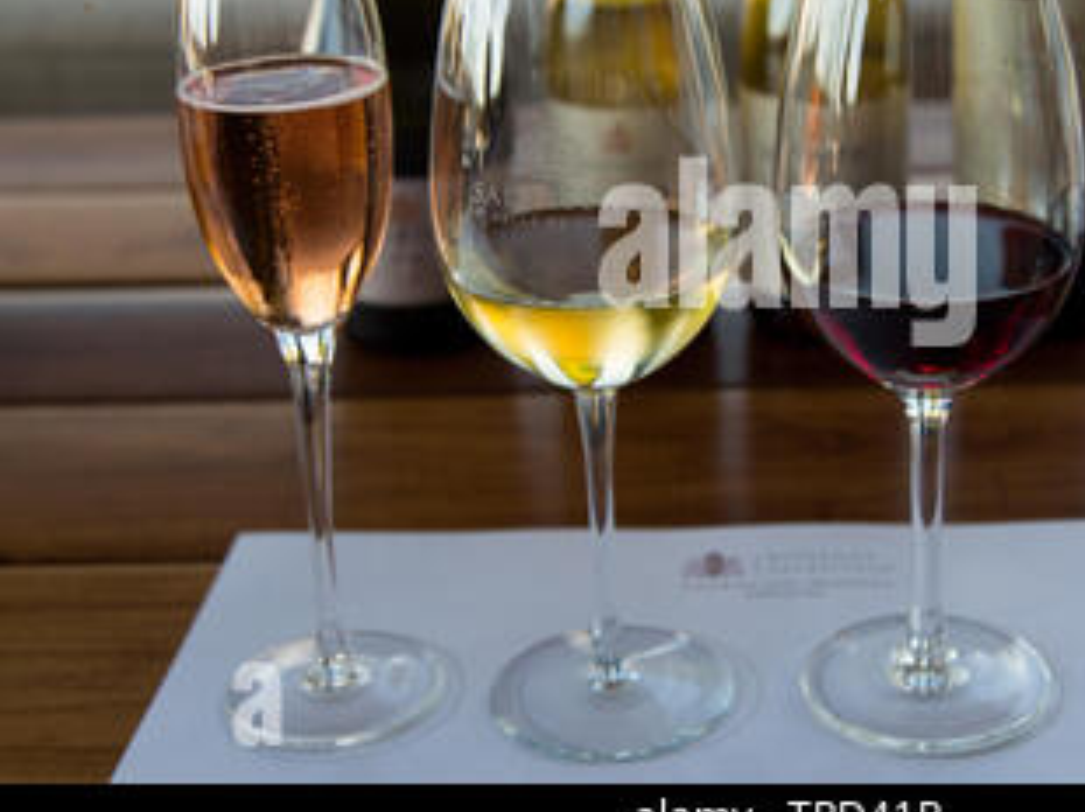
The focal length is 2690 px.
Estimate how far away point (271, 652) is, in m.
0.76
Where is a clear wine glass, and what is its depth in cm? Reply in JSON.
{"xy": [932, 264], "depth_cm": 71.5}
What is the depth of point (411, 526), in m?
0.82
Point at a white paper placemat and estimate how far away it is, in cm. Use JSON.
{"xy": [778, 638], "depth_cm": 76.6}
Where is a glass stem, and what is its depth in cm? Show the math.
Pixel: (320, 498)
Edges: (306, 334), (334, 687)
Apparent size = √((334 − 306)² + (687 − 334)²) = 354 px
Real size ≈ 9.9 cm
Distance from the camera = focal length × real size / apparent size = 2690 × 9.9 / 354 = 75.2 cm
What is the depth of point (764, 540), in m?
0.81
